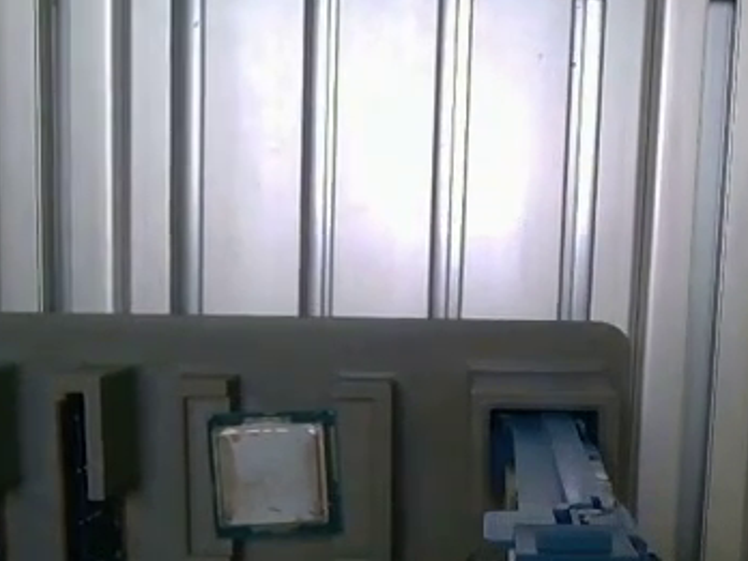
- Find the true width of the chip. (Unit: cm) Leave out the unit.
= 3.6
